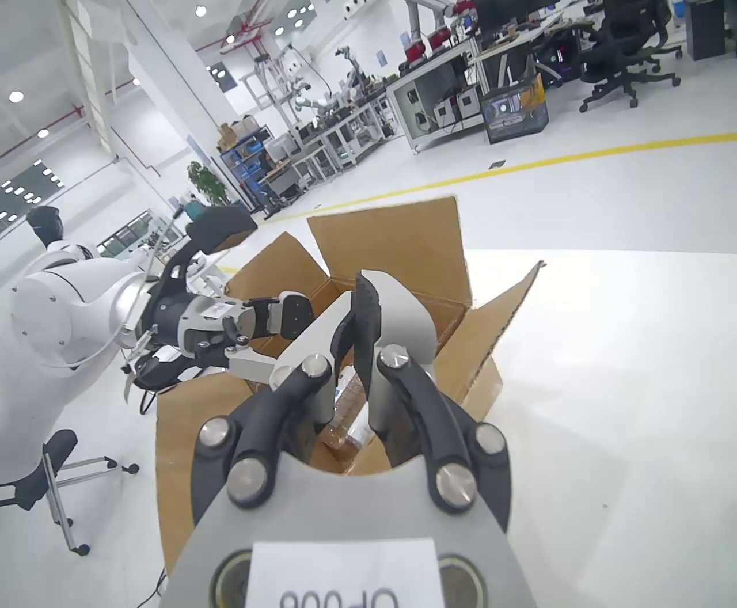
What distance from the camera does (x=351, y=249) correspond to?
0.43 meters

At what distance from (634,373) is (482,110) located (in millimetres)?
2961

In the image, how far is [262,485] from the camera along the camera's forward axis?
0.05 meters

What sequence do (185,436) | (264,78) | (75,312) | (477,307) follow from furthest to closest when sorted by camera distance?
(264,78), (477,307), (185,436), (75,312)

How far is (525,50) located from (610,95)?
879 millimetres

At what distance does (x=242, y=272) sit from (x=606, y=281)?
22.38 inches

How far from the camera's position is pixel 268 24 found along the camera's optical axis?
17.789ft

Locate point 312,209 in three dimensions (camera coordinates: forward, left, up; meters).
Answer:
(4.174, 0.717, 1.295)

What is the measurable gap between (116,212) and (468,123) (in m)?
6.91

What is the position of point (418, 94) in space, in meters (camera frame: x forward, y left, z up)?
(3.173, -0.709, 2.398)

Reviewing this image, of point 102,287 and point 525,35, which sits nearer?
point 102,287

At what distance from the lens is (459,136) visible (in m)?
3.22

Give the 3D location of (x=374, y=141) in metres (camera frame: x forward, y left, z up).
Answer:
(5.035, -0.277, 2.855)

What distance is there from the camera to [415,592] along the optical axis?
4.3 cm

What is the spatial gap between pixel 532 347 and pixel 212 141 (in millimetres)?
6785

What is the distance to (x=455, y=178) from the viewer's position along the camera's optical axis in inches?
96.24

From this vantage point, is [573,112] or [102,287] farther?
[573,112]

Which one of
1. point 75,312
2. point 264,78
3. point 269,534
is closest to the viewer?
point 269,534

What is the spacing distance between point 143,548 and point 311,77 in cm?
694.0

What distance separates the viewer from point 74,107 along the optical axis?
548.3 cm

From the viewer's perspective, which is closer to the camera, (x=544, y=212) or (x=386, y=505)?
(x=386, y=505)

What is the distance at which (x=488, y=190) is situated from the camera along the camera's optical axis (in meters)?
2.01

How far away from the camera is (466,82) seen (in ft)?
10.22
